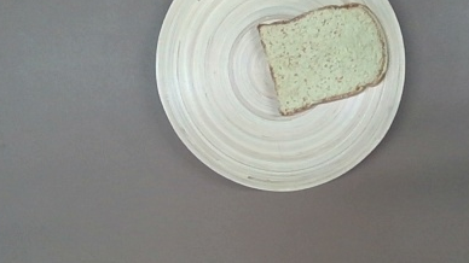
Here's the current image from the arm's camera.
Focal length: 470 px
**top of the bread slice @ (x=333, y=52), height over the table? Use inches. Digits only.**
1.9

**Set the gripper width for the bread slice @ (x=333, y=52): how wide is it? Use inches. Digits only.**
5.6

